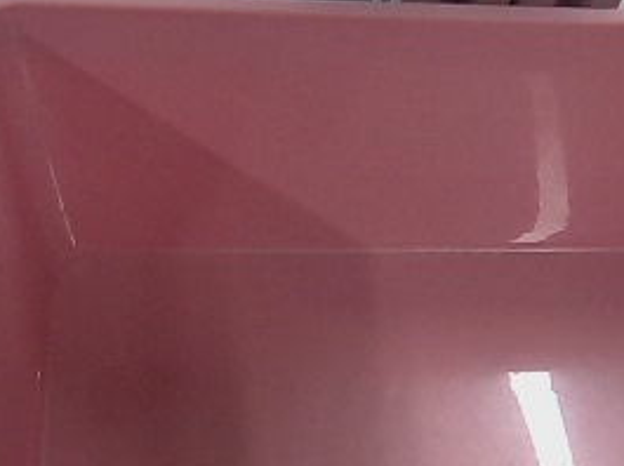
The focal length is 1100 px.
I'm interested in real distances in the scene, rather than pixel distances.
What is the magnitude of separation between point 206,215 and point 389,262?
0.059 meters

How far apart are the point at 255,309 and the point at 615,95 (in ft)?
0.390

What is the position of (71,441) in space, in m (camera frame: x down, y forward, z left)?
(0.056, 0.297, 0.064)

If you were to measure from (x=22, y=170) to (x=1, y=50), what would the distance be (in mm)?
37

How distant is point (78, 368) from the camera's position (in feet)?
1.009

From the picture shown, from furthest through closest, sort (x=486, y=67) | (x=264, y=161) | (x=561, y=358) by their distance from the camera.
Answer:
(x=561, y=358), (x=264, y=161), (x=486, y=67)

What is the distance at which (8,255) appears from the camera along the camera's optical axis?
0.863 ft

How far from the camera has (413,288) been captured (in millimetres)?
331

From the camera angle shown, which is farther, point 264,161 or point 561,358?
point 561,358

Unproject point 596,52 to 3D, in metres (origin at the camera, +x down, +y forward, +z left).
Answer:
(-0.044, 0.266, -0.070)

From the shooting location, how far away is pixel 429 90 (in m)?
0.275

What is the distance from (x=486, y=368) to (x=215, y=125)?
0.354 ft

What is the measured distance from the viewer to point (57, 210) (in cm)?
30.3

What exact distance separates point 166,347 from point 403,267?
7.6cm

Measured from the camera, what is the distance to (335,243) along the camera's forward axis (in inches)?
13.03

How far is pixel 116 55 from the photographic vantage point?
0.258 metres

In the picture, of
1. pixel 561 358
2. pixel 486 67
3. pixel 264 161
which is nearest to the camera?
pixel 486 67

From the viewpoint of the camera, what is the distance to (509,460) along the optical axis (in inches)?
12.02

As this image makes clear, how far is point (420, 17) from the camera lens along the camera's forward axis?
0.253 m

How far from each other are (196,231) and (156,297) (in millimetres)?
22

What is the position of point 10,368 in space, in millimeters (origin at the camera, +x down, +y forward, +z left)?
(32, 263, 71)

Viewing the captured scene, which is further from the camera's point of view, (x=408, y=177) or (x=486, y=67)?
(x=408, y=177)

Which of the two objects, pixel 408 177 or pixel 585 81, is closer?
pixel 585 81
